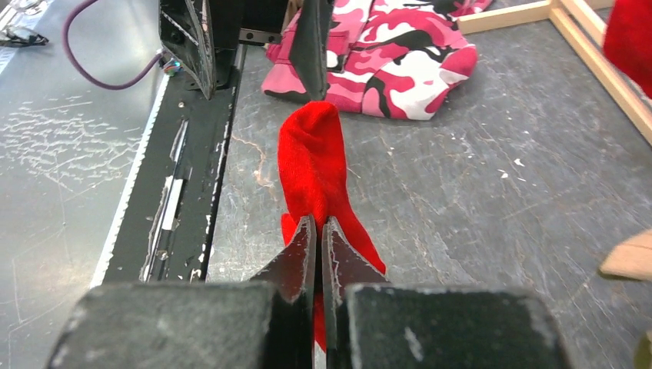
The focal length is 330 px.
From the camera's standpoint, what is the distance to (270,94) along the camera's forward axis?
46.1 centimetres

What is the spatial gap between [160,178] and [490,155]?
406 millimetres

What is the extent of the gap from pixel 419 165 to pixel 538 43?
10.57 inches

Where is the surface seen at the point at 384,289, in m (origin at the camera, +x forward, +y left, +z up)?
(0.034, -0.006, -0.011)

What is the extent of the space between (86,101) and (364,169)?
467 millimetres

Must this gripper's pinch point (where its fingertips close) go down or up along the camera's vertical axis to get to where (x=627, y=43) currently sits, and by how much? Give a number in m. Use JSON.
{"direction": "up", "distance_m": 0.098}

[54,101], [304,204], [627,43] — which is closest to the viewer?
[304,204]

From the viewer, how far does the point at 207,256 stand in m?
0.366

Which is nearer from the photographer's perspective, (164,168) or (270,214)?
(270,214)

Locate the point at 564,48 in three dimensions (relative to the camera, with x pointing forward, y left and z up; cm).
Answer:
(45.1, -32.9, 18.8)

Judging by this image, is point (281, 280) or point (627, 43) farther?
point (627, 43)

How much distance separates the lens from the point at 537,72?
434 millimetres

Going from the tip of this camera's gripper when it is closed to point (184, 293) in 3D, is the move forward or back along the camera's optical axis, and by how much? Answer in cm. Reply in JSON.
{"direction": "back", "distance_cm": 11.6}

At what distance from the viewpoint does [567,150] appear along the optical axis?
1.218 feet

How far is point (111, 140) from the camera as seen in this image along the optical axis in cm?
47.6

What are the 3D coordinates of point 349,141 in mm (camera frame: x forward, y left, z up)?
(419, -32, 56)

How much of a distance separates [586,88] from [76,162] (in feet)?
2.241

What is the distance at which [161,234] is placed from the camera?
0.386m

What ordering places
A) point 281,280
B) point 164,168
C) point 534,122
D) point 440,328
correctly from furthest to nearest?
point 164,168, point 534,122, point 281,280, point 440,328

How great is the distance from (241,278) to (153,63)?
0.415 meters

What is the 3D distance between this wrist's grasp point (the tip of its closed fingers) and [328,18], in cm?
18.3

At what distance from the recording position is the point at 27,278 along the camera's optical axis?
380mm

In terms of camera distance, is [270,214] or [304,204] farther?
[270,214]

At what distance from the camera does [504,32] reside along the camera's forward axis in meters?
0.482

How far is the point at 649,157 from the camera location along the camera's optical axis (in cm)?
35.4

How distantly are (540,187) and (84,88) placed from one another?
68.3 cm

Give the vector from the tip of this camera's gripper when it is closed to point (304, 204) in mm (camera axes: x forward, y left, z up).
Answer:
(-4, 7, 8)
